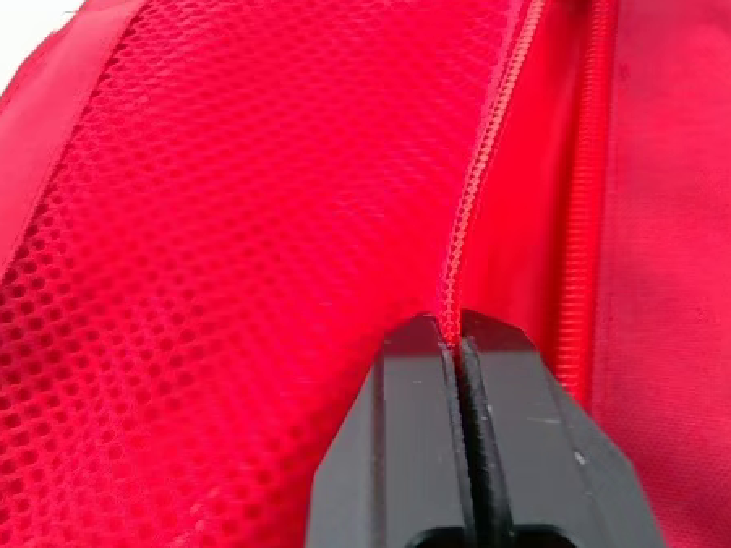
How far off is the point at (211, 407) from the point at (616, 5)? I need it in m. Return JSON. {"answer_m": 0.127}
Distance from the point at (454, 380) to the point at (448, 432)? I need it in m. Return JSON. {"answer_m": 0.009}
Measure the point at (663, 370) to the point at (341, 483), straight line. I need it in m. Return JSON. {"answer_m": 0.068}
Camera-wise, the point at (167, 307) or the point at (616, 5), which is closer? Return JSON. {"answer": "point at (167, 307)"}
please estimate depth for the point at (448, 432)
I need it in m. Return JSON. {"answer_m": 0.066}
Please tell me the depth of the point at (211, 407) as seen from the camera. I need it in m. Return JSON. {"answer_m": 0.102}
